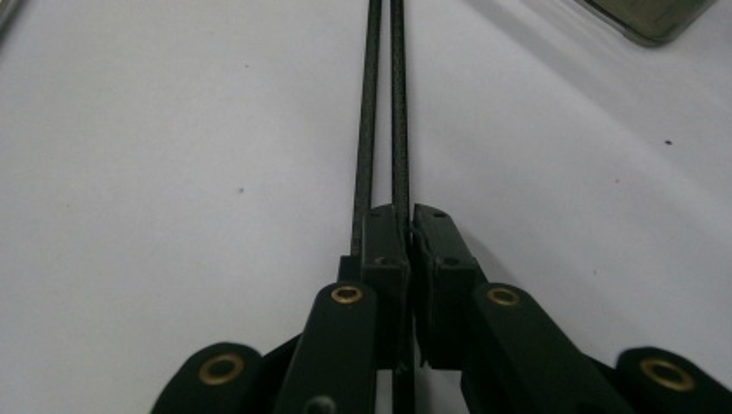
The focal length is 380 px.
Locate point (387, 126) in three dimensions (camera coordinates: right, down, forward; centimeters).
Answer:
(0.7, -2.7, 12.5)

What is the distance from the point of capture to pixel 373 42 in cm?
13.1

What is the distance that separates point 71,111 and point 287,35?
7.8cm

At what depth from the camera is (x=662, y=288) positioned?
0.11m

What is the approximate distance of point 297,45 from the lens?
0.13 m

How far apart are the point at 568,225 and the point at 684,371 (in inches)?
2.54

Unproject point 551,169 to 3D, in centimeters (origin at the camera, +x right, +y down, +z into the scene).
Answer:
(5.9, -1.2, 11.9)

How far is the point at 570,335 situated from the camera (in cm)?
10.6

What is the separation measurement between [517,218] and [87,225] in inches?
5.18

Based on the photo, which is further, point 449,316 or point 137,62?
point 137,62

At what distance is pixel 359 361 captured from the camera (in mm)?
54

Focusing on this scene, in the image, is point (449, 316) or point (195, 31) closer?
point (449, 316)

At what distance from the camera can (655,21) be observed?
0.13 metres

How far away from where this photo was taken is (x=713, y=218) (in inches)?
4.50

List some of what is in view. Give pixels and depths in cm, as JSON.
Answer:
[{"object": "white tabletop", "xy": [173, 173], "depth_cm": 11.8}, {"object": "black chopsticks", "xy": [399, 106], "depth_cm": 12.5}]

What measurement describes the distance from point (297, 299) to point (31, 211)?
90mm

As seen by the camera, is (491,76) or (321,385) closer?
(321,385)

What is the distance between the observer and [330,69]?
12.8 cm
